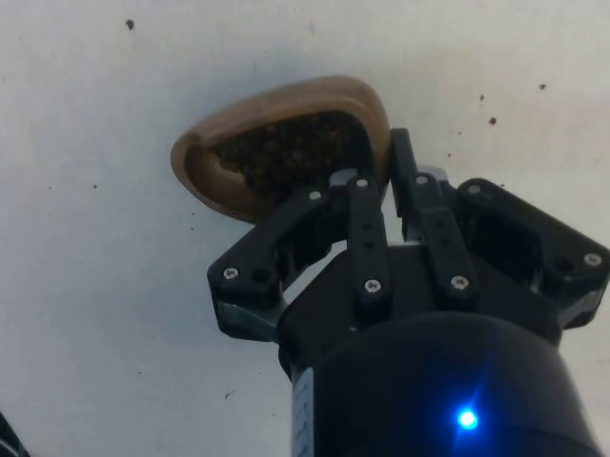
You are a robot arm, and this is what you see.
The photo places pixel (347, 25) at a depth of 299 millimetres.
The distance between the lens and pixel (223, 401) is 506 millimetres.
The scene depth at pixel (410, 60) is 307 millimetres.
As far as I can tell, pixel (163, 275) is 418 millimetres from the camera.
